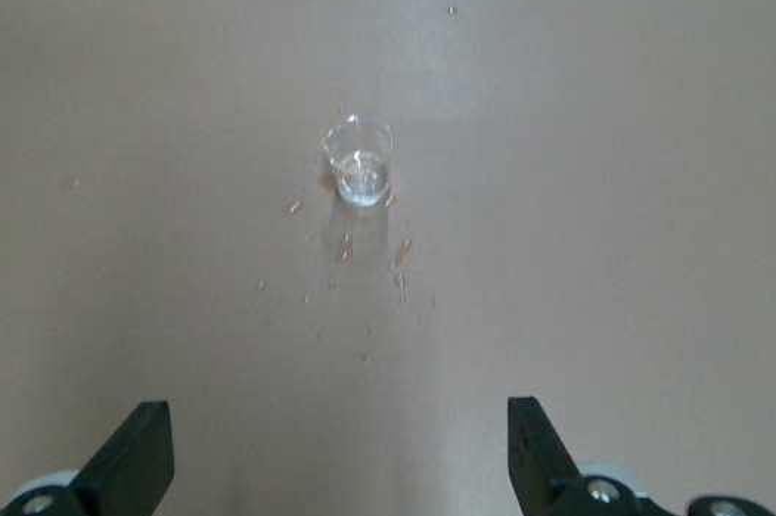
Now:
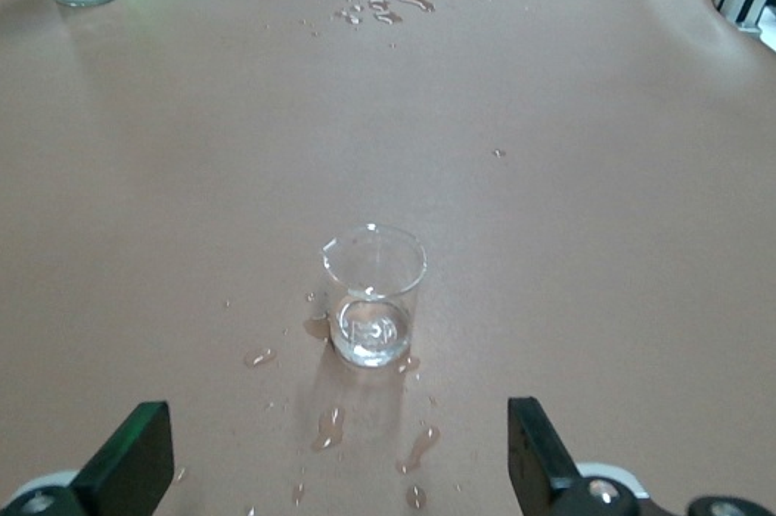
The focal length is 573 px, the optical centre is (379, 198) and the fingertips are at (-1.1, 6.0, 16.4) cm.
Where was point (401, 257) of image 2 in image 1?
[377, 138]
